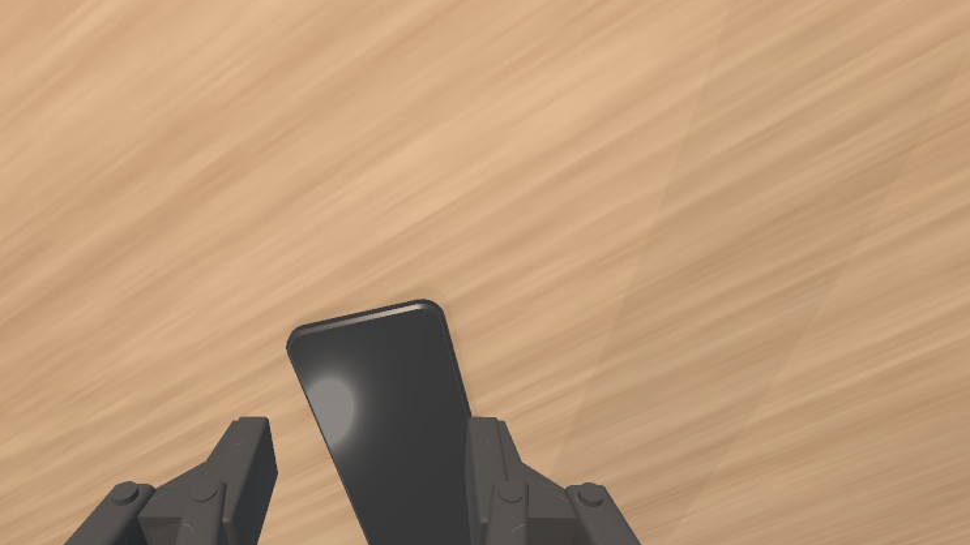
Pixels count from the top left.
- pixel column 794, row 189 left-right relation to gripper: right
- camera range to the phone at column 392, row 423 (m): 0.27
- alignment offset from the gripper's centerline to pixel column 941, row 61 (m; positive means right and up): [0.20, 0.07]
- distance from camera to pixel column 264, row 163 (m): 0.23
- Hand cam up/down from the gripper axis for pixel column 264, row 163: up
- pixel column 264, row 163 offset left or right of the gripper (m; positive means right): -0.05
